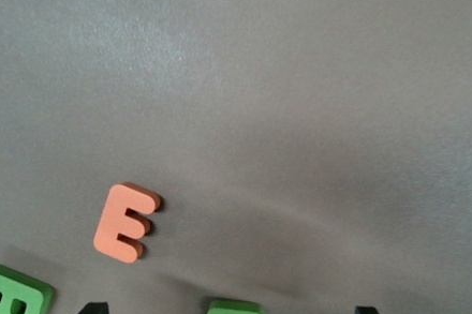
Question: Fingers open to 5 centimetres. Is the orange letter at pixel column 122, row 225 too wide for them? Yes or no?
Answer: no

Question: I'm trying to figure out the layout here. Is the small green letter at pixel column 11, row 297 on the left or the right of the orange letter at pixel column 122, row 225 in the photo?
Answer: left

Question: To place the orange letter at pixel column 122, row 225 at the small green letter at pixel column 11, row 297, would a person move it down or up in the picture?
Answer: down

